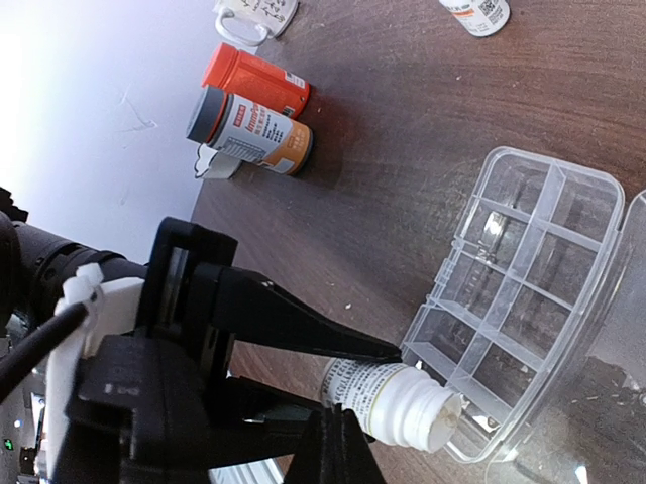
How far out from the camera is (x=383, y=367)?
128 millimetres

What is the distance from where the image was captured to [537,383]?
0.114 m

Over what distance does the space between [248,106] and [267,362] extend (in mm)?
221

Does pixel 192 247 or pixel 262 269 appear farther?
pixel 262 269

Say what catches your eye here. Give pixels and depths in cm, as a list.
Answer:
- worktop [404, 121]: 21.7 cm
- tilted white bottle [399, 404]: 11.2 cm
- open organizer box [550, 166]: 13.0 cm

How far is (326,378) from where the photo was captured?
0.138 meters

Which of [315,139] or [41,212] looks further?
[41,212]

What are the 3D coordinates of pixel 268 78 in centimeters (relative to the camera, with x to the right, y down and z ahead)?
(-5.9, -16.1, 31.2)

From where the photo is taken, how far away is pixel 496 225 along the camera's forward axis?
14.9 cm

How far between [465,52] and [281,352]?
0.261 metres

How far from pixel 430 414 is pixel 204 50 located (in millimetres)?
725

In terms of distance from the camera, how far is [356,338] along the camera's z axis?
0.127 metres

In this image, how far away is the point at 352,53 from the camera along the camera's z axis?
0.294 metres

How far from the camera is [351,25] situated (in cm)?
31.1

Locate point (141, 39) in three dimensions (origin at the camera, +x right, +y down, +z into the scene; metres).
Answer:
(-0.368, -0.395, 0.527)

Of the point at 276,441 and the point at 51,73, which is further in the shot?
the point at 51,73

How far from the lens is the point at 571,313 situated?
110mm

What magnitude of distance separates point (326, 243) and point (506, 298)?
14.6 cm
